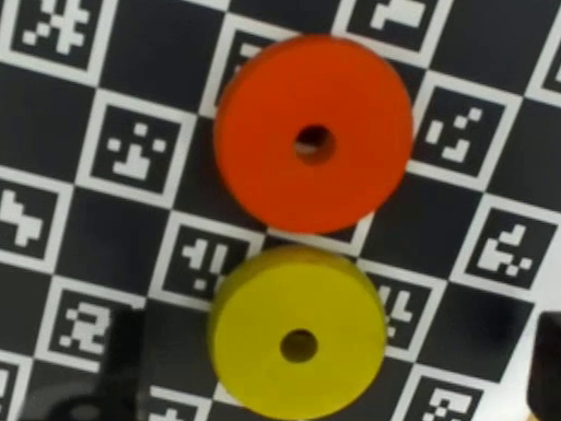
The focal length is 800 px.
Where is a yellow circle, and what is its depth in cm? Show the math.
Location: (258, 307)
Edges: (207, 333), (386, 333)
Size in the image = 386 - 207 = 179 px
Real size ≈ 3.6 cm
Distance = focal length × real size / size in the image = 800 × 3.6 / 179 = 16.1 cm
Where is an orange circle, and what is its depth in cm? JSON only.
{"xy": [273, 110], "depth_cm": 14.6}
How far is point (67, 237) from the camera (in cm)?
16.4
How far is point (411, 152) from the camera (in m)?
0.159
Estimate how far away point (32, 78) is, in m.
0.154
